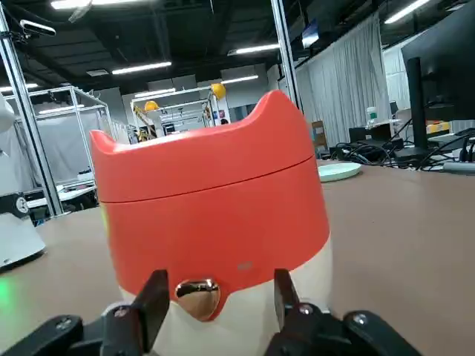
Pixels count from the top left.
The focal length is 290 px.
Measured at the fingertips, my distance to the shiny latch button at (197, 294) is 1.9 cm.
